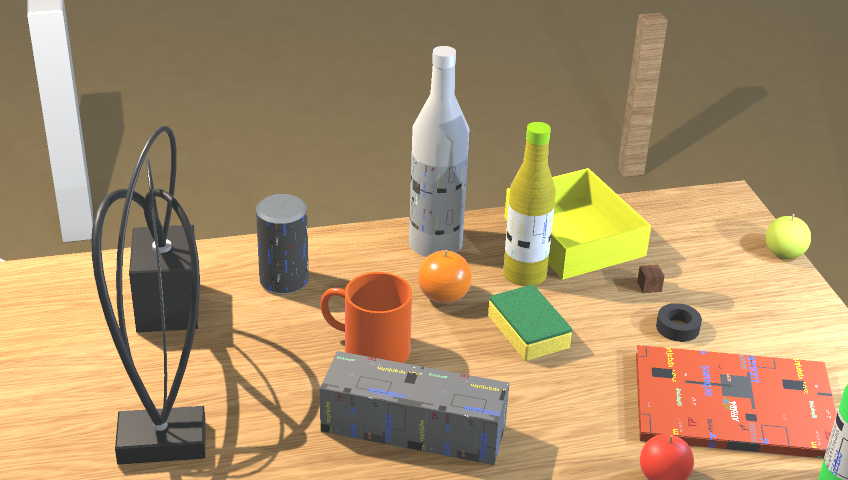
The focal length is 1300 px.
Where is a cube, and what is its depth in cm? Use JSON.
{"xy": [650, 278], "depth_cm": 174.9}
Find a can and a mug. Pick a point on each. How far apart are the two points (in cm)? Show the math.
Can: at (282, 243), depth: about 168.3 cm
Mug: at (374, 326), depth: about 157.3 cm
Gap in the image plane: about 15.9 cm
Depth gap = 168.3 - 157.3 = 11.0 cm
Distance = sqrt(gap in the image plane^2 + depth gap^2) = sqrt(15.9^2 + 11.0^2) = 19.3 cm
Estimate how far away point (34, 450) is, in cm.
148.4
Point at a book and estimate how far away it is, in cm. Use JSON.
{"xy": [735, 401], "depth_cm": 157.0}
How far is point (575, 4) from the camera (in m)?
4.70
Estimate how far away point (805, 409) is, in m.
1.56
